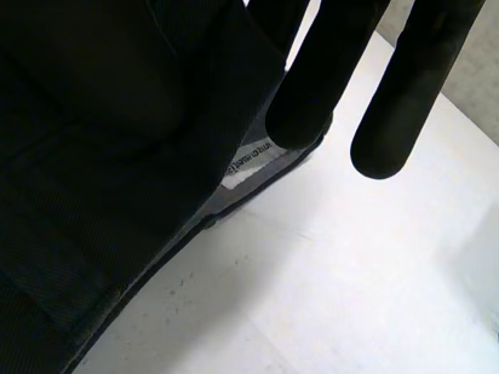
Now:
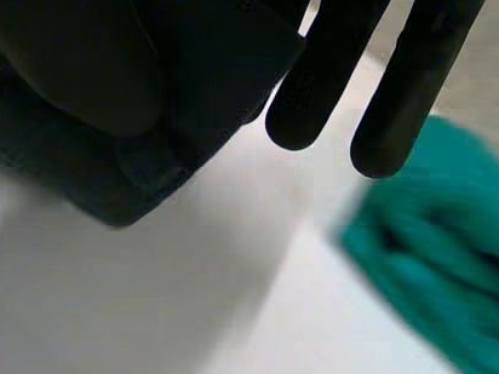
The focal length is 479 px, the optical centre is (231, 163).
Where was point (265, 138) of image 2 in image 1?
[412, 231]
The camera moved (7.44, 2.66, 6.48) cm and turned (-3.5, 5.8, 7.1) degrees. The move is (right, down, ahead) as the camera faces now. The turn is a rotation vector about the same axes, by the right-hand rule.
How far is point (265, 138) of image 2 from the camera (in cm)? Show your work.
Match in image 1: (412, 231)
Lens distortion: small
Without the rotation = (412, 231) rotated by (3.5, -5.8, -7.1) degrees = (363, 181)
Shift in x = 363 - 265 = 98 px
Pixels from centre = 363 - 231 = 132 px
Depth = (focal length * move right - pixels from centre * move ahead) / shift = (479 * 7.44 - 132 * 6.48) / 98 = (3563.76 - 855.36) / 98 = 2708.4 / 98 = 27.6 cm
